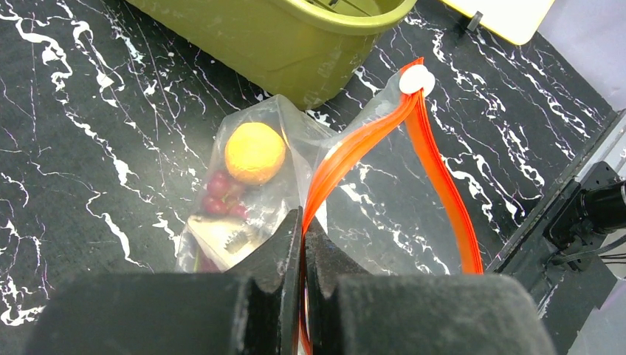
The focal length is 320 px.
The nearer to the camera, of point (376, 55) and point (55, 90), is point (55, 90).
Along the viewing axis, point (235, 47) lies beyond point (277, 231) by 21.0 cm.
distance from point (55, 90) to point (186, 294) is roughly 40.7 cm
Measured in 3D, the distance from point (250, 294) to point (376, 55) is 48.4 cm.
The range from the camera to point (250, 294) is 4.1 cm.
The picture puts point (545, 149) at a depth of 49.6 cm.
